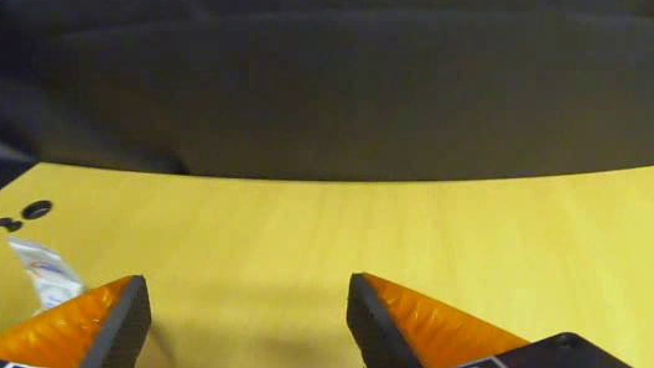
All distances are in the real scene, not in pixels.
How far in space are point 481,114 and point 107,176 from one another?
51.8cm

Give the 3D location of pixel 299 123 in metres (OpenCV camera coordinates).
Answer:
(-0.030, -0.074, 0.426)

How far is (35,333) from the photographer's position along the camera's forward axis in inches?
3.54

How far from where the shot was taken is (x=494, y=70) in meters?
0.35

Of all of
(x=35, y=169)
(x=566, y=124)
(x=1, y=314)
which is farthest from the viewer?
(x=35, y=169)

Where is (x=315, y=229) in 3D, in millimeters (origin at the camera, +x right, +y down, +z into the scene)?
(-12, 57, 436)

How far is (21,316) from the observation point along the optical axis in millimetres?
290

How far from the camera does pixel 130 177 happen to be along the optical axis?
534 millimetres

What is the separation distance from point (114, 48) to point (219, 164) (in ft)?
0.69

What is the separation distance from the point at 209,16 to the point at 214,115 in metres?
0.14

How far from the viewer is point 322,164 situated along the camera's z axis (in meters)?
0.48

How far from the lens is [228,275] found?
0.38 metres

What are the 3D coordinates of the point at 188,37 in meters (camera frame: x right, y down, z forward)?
(-0.133, -0.161, 0.347)

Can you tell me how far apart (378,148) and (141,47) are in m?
0.29

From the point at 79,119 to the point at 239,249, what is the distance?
0.981 ft

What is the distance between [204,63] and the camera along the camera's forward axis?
371 millimetres

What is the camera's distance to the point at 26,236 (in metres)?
0.41

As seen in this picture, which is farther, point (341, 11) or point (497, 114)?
point (497, 114)

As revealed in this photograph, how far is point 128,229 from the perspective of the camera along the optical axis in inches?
17.00

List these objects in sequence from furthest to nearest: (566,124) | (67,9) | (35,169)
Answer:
(35,169) > (566,124) > (67,9)

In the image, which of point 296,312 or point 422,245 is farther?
point 422,245

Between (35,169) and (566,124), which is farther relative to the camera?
(35,169)

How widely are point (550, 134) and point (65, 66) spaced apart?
58.3 cm
